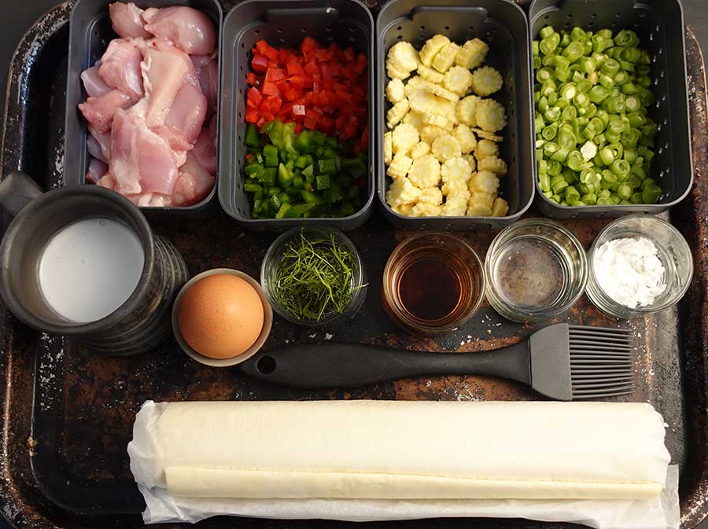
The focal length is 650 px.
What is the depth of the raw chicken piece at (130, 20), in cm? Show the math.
Opposite edges: (109, 5), (150, 36)
Real span ≈ 2.7 cm
Span in pixels = √((150 − 109)² + (36 − 5)²) = 51 px
Depth = focal length × real span ÷ span in pixels = 650 × 2.7 ÷ 51 = 34.4 cm
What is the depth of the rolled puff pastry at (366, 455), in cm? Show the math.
Opposite edges: (127, 449), (665, 449)
Real span ≈ 24.8 cm
Span in pixels = 665 − 127 = 538 px
Depth = focal length × real span ÷ span in pixels = 650 × 24.8 ÷ 538 = 30.0 cm
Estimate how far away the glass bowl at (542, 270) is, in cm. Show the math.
Opposite edges: (535, 218), (535, 322)
Real span ≈ 5.6 cm
Span in pixels = 322 − 218 = 104 px
Depth = focal length × real span ÷ span in pixels = 650 × 5.6 ÷ 104 = 35.0 cm
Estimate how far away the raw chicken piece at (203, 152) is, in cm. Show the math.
Opposite edges: (206, 128), (206, 170)
Real span ≈ 2.2 cm
Span in pixels = 170 − 128 = 42 px
Depth = focal length × real span ÷ span in pixels = 650 × 2.2 ÷ 42 = 34.0 cm
